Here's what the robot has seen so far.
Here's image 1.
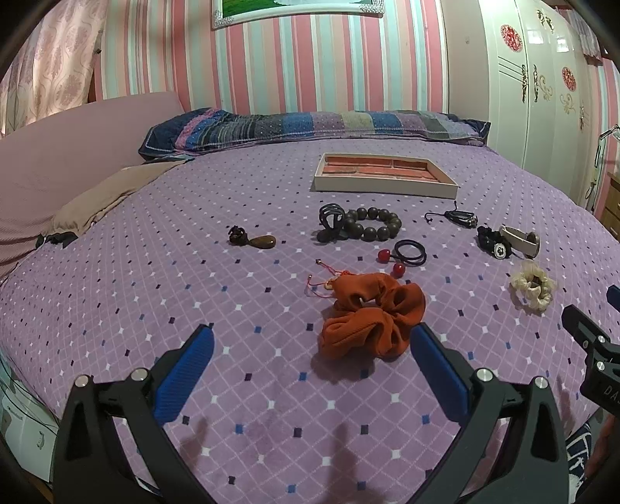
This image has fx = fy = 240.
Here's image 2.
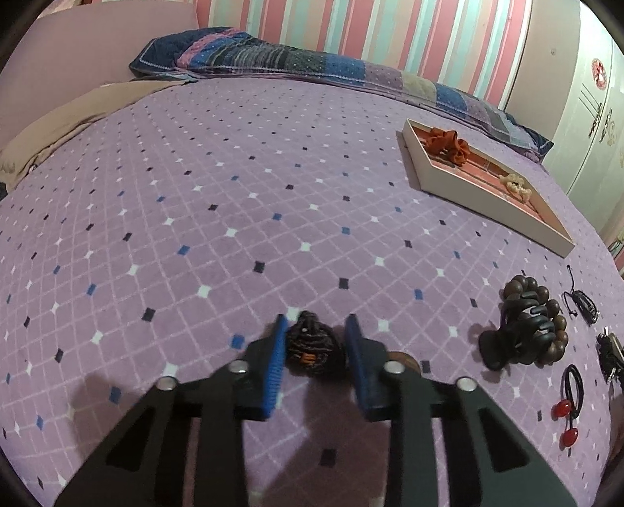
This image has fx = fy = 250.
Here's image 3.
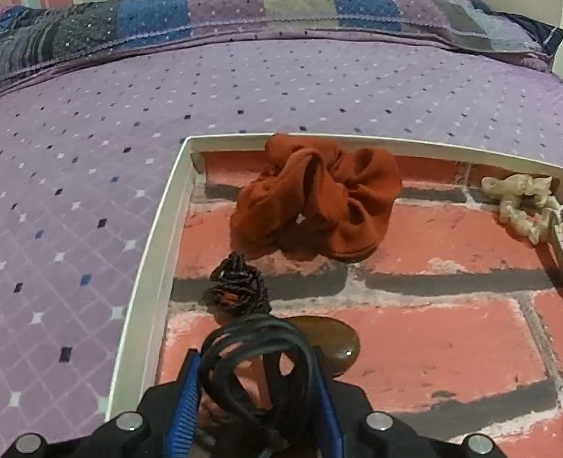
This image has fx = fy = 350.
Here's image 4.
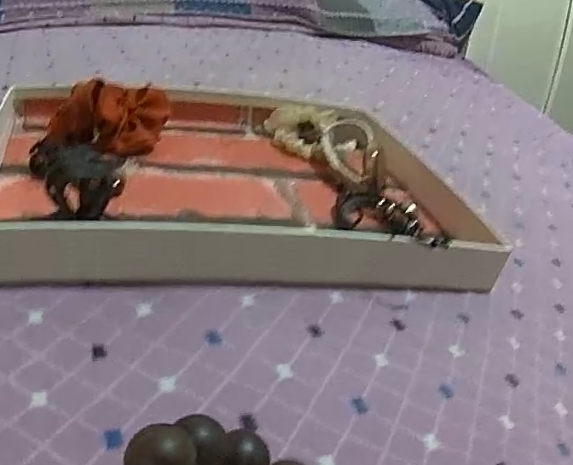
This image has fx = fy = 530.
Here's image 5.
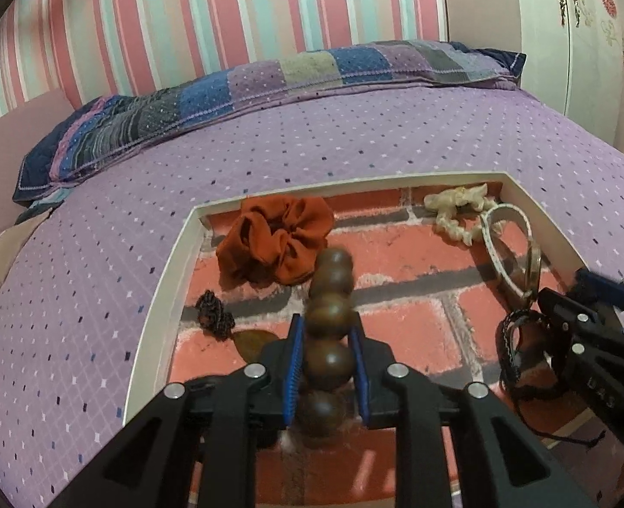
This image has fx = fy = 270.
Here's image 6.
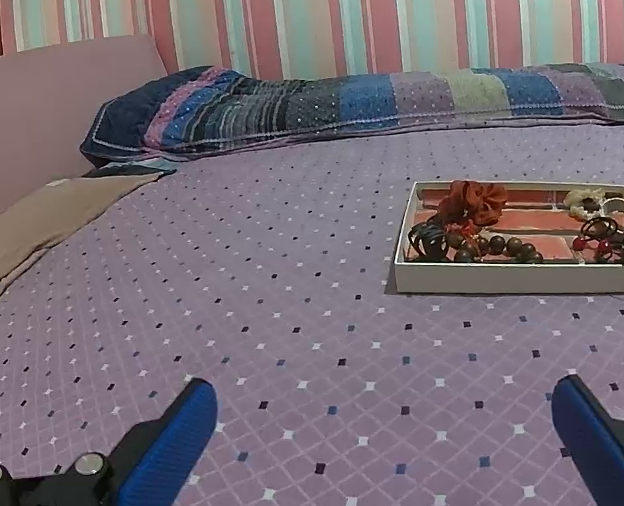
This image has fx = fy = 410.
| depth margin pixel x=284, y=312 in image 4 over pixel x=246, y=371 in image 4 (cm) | 4.3 |
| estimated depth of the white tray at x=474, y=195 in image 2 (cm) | 24.8 |
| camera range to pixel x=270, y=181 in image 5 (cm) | 32.2 |
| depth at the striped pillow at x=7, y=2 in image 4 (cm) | 81.2 |
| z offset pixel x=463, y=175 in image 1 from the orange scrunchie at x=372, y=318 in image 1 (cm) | 45.4 |
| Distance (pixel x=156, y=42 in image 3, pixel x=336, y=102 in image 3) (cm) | 49.0 |
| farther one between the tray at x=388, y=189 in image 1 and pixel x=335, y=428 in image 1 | tray at x=388, y=189 in image 1 |
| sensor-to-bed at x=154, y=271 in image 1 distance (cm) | 30.0 |
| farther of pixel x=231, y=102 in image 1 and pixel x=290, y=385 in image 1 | pixel x=231, y=102 in image 1 |
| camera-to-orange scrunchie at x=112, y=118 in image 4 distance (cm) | 36.4 |
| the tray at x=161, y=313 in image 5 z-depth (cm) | 17.1 |
